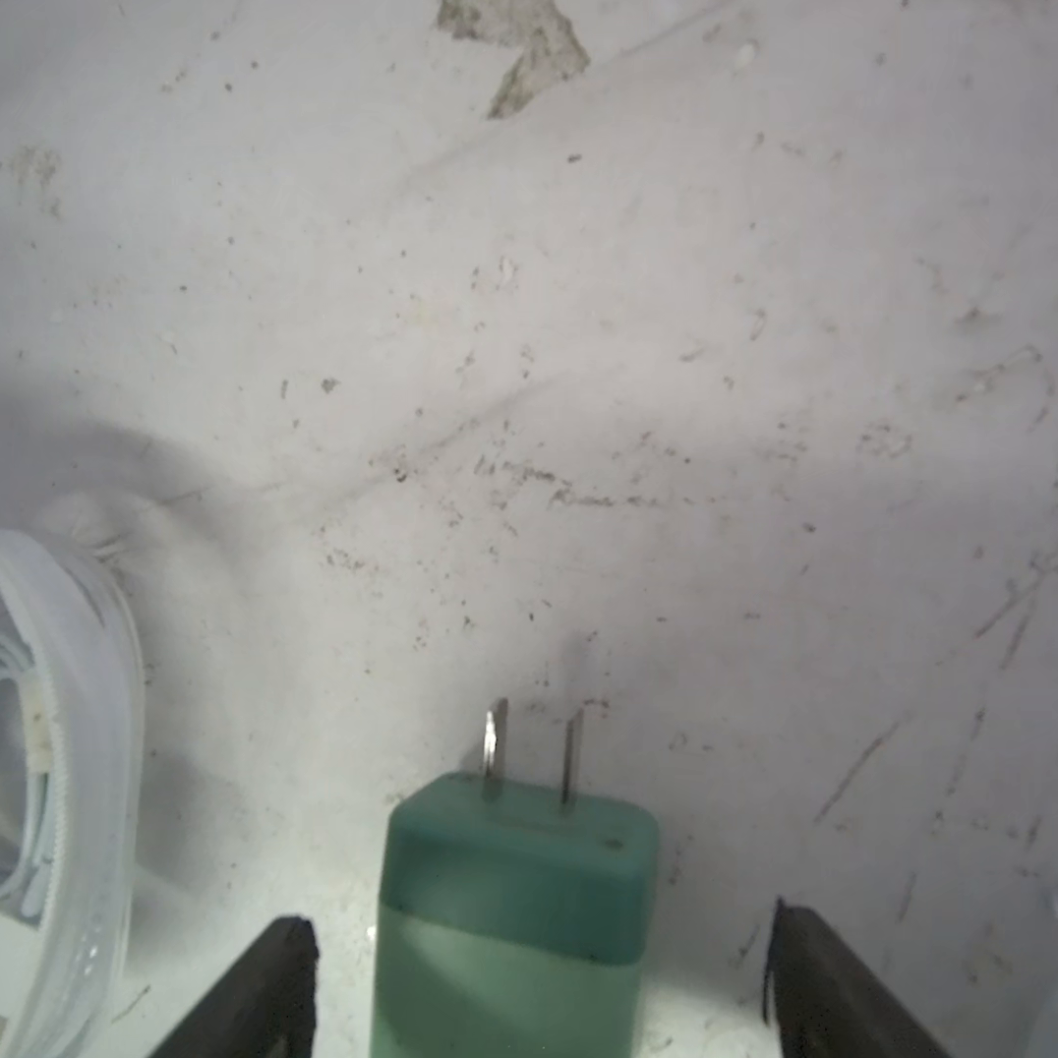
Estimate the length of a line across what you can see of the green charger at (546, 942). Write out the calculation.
Actual size ≈ 4.1 cm
Opposite edges: (378, 920), (644, 955)
Size in the image = √((644 - 378)² + (955 - 920)²) = 268 px
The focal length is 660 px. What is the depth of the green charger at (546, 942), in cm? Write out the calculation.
Depth = focal length × actual size / size in the image = 660 × 4.1 / 268 = 10.1 cm
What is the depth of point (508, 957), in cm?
9.8
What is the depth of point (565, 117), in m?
0.126
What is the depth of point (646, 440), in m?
0.120
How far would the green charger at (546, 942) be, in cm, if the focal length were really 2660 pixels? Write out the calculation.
Depth = focal length × actual size / size in the image = 2660 × 4.1 / 268 = 40.7 cm
